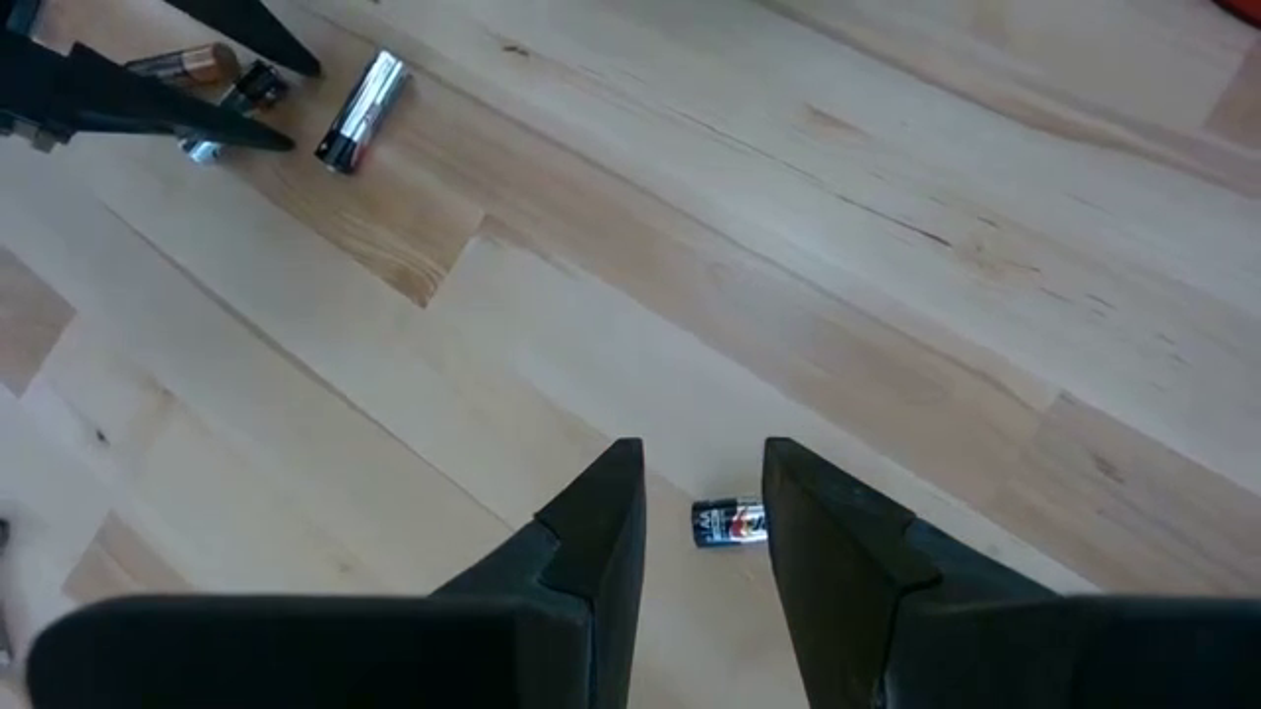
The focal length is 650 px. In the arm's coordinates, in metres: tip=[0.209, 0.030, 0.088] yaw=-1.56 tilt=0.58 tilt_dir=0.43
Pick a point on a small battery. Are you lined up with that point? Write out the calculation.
Small battery: pixel (730, 520)
Spot straight below the gripper: (754, 470)
Gap right in the picture ≈ -0.006 m
Gap up in the picture ≈ -0.015 m
Picture right, in the arm's axes = (cos(yaw), sin(yaw)) = (cos(-1.56), sin(-1.56)) = (0.011, -1.000)
Picture up, in the arm's axes = (-sin(yaw), cos(yaw)) = (1.000, 0.011)
Move = gap right × picture right + gap up × picture up = -0.006 × (0.011, -1.000) + (-0.015) × (1.000, 0.011) = (-0.015, 0.006) m
New position = tip + move = (0.209, 0.030) + (-0.015, 0.006) = (0.194, 0.036) m
Distance to move = √((-0.015)² + 0.006²) = 0.016 m
Lined up (within 0.02 m)? 0.016 < 0.02, so yes
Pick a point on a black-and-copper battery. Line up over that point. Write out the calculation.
Black-and-copper battery: pixel (379, 87)
Spot straight below the gripper: (754, 470)
Gap right in the picture ≈ -0.136 m
Gap up in the picture ≈ 0.145 m
Picture right, in the arm's axes = (cos(yaw), sin(yaw)) = (cos(-1.56), sin(-1.56)) = (0.011, -1.000)
Picture up, in the arm's axes = (-sin(yaw), cos(yaw)) = (1.000, 0.011)
Move = gap right × picture right + gap up × picture up = -0.136 × (0.011, -1.000) + 0.145 × (1.000, 0.011) = (0.144, 0.138) m
New position = tip + move = (0.209, 0.030) + (0.144, 0.138) = (0.353, 0.168) m
Distance to move = √(0.144² + 0.138²) = 0.199 m
Already lined up (within 0.02 m)? 0.199 ≥ 0.02, so no
